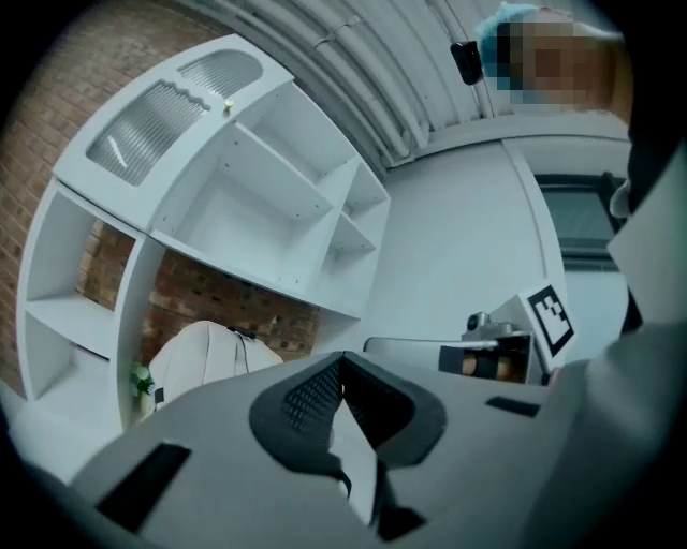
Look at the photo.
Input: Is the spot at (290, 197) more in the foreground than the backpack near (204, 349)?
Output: no
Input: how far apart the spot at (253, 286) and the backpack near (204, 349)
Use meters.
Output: 0.396
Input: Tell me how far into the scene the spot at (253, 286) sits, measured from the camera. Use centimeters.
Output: 61.6
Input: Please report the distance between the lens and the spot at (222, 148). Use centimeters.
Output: 33.0
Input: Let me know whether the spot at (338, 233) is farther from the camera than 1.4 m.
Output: no
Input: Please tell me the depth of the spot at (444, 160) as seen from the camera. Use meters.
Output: 1.046
